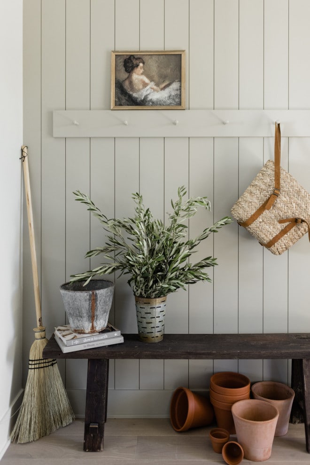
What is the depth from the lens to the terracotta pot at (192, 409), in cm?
162.1
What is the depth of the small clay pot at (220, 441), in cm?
146.4
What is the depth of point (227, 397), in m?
1.552
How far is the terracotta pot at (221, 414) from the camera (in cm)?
157.6
